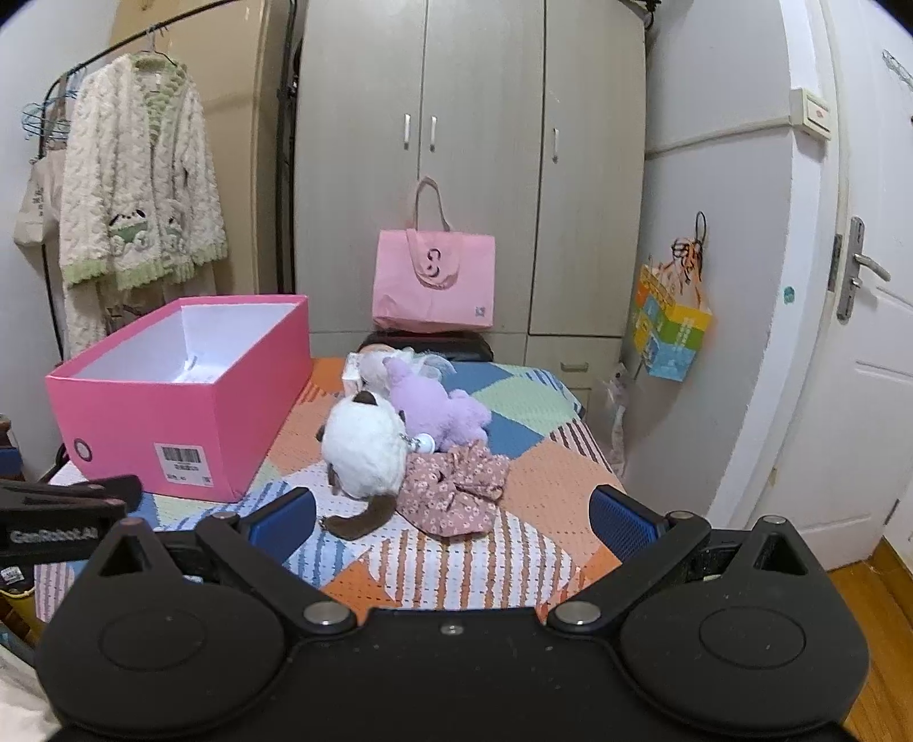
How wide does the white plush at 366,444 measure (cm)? 7.0 centimetres
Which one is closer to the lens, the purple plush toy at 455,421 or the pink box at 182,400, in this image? the pink box
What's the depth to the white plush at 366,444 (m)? 0.323 metres
